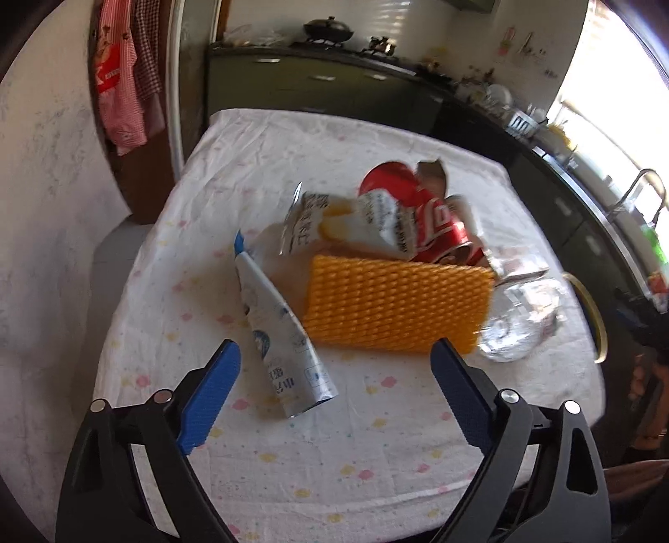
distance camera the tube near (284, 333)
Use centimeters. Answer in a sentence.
The tube near (284, 333) has a depth from the camera of 14.5 cm.

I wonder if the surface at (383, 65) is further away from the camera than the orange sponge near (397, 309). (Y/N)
Y

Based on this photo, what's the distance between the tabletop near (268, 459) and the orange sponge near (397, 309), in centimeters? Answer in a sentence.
The direct distance between the tabletop near (268, 459) and the orange sponge near (397, 309) works out to 12.3 cm.

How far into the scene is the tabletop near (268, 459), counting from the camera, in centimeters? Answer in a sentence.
The z-distance from the camera to the tabletop near (268, 459) is 11.7 cm.

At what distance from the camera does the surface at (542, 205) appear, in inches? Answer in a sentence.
Seen from the camera, the surface at (542, 205) lies at a depth of 27.8 in.

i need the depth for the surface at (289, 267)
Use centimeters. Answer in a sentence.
The camera sees the surface at (289, 267) at a depth of 18.5 cm.

